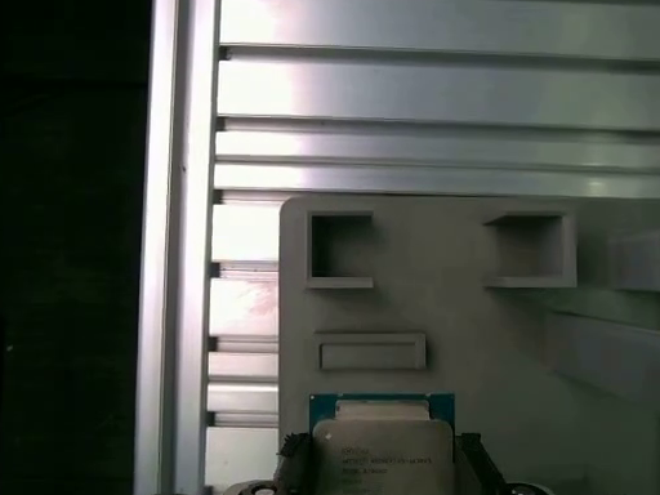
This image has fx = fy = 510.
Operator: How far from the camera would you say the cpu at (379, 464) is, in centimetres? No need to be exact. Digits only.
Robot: 15
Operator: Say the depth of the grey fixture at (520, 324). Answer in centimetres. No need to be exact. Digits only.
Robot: 27
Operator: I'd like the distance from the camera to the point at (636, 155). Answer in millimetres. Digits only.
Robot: 275
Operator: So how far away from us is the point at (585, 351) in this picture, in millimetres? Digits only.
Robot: 225
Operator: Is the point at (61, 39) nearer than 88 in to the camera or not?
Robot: yes
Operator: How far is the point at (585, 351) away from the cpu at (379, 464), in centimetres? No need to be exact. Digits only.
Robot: 13
